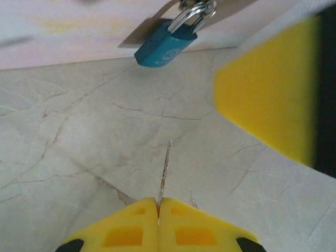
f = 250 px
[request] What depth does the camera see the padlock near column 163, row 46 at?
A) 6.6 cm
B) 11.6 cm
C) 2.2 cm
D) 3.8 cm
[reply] B
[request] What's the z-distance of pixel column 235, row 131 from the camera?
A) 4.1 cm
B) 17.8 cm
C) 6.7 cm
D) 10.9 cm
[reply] B
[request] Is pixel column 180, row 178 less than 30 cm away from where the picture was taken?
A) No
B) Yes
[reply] B
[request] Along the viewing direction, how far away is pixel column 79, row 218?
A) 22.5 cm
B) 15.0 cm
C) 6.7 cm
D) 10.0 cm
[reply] D
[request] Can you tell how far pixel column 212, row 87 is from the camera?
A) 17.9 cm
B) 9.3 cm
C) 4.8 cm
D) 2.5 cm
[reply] A
